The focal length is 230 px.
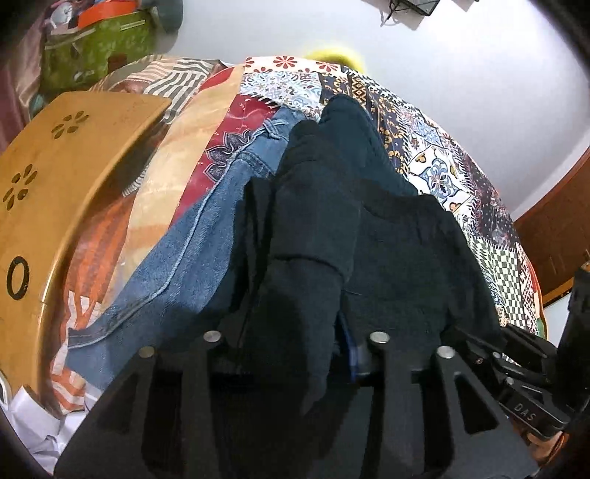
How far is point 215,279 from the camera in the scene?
0.399ft

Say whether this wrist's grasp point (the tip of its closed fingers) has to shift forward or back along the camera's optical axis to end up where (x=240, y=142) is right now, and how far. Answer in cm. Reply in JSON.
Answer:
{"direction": "forward", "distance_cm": 7.3}

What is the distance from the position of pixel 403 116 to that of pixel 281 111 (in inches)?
11.18

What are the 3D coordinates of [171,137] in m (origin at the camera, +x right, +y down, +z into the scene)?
(-0.151, -0.122, 0.227)

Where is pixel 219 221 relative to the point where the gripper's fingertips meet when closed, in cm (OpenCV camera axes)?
(-4.7, -4.5, 0.5)

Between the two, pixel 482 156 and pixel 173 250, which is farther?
pixel 482 156

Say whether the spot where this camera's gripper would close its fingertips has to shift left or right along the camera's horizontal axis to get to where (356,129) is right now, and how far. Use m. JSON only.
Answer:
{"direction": "right", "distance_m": 0.051}

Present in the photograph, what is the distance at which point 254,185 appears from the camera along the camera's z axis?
134 millimetres

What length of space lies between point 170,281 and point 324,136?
14.7 centimetres

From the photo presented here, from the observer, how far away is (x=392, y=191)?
206 millimetres

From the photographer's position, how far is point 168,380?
0.203 ft

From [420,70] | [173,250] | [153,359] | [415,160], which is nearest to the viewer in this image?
[153,359]

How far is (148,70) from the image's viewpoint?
346 millimetres

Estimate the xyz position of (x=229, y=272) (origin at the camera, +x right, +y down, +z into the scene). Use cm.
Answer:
(-3.8, 1.9, 12.5)

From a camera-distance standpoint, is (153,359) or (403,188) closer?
(153,359)

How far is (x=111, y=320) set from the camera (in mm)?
98

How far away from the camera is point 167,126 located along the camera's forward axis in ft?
1.116

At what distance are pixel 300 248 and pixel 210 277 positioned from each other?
0.063 metres

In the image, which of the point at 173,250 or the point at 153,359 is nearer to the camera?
the point at 153,359

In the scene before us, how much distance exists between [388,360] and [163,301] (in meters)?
0.115

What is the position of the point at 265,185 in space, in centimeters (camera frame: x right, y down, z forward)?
(-1.8, -3.2, 13.4)

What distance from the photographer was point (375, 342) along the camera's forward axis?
7.1 centimetres

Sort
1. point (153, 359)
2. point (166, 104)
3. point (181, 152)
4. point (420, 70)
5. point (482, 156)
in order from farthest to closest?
point (482, 156), point (420, 70), point (166, 104), point (181, 152), point (153, 359)

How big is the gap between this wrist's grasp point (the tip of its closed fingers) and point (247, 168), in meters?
0.095

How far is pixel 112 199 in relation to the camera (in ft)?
0.718

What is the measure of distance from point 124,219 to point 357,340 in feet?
0.940

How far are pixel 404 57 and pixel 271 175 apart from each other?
1.171 metres
